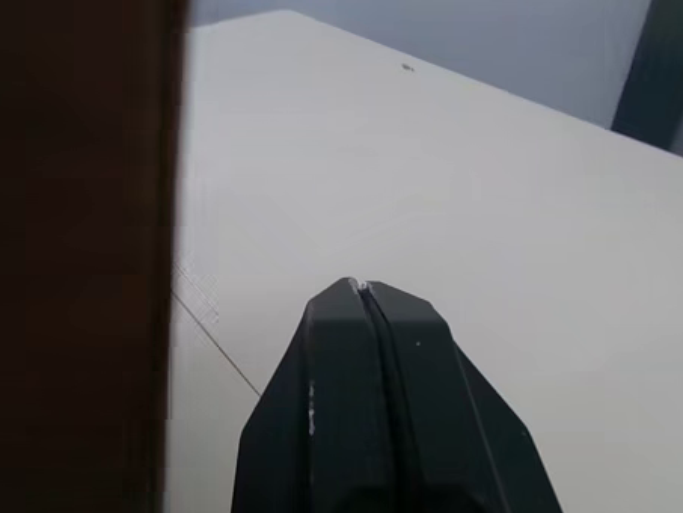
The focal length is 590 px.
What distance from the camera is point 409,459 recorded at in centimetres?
6.0

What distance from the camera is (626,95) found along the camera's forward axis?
0.629 m

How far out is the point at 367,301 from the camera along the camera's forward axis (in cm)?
8.1

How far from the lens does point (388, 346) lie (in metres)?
0.070

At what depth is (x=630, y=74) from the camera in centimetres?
61.8

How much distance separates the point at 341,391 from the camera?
0.210 feet

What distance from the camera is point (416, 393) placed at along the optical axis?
0.065 m

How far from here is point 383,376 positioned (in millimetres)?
67

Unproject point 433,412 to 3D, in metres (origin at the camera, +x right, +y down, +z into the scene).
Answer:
(0.010, 0.017, 0.063)

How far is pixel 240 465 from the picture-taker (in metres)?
0.063
